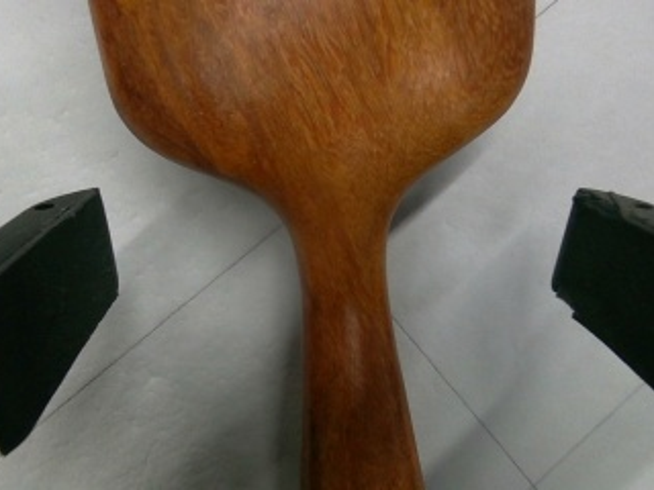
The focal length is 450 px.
Need to know if point 23,180 is further from the camera than point 640,335. -> yes
the depth at point 229,431, in millimeters? -> The image puts point 229,431 at a depth of 108 millimetres.
Please tell me whether point 534,356 or the wooden paddle at 323,123 is farther from the camera. -> Of point 534,356 and the wooden paddle at 323,123, the more remote from the camera is point 534,356.
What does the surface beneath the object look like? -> Pale grey-white with thin dark lines
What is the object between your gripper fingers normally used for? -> Probably stirring or serving food
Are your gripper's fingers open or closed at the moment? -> Open
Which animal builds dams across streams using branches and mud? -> A beaver
